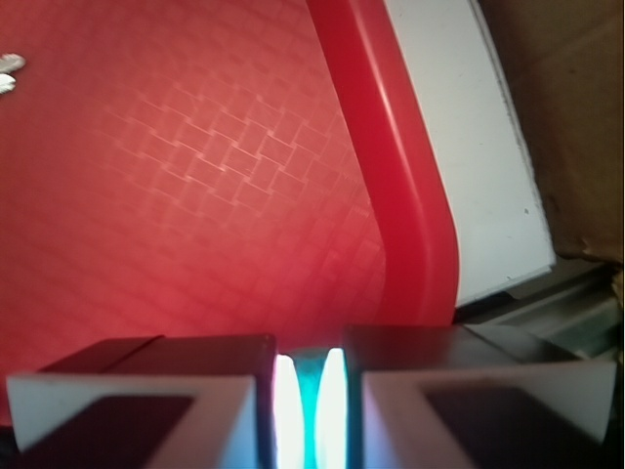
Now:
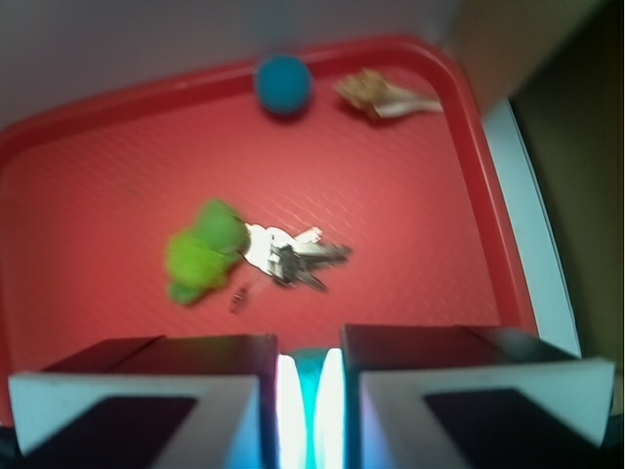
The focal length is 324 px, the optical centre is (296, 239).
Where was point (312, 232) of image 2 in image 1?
out of view
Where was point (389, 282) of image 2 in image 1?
[111, 131]
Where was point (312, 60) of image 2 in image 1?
out of view
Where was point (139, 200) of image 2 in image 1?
out of view
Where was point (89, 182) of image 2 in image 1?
out of view
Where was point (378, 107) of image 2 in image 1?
out of view
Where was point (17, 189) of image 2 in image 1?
out of view
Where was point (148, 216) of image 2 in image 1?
out of view
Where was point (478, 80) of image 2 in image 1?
out of view
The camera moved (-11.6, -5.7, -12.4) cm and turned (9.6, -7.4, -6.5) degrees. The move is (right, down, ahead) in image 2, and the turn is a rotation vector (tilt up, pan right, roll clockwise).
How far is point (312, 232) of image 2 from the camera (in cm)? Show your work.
In image 1: out of view, so can't triangulate
Depth by eye ≈ 25.1 cm
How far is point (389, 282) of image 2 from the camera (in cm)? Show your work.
In image 1: (111, 131)
Lens distortion: too large to triangulate
Depth by eye ≈ 24.5 cm
